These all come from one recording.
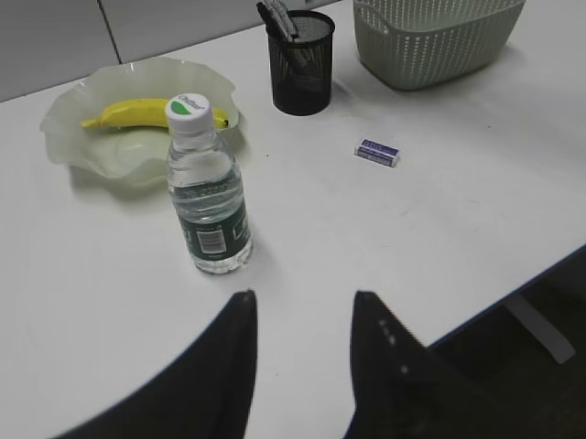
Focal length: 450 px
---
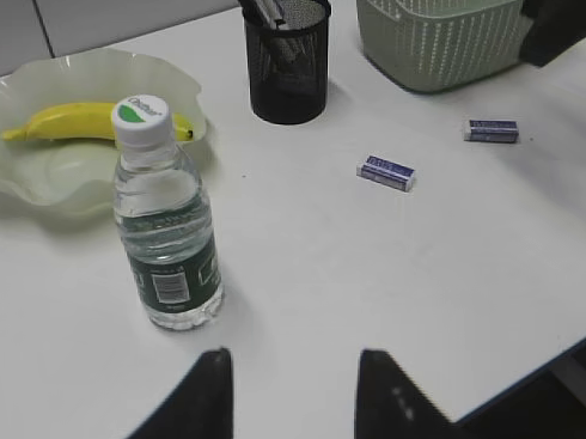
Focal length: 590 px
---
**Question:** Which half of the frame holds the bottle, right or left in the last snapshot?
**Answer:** Left

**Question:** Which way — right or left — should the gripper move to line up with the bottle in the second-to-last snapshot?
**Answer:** Left

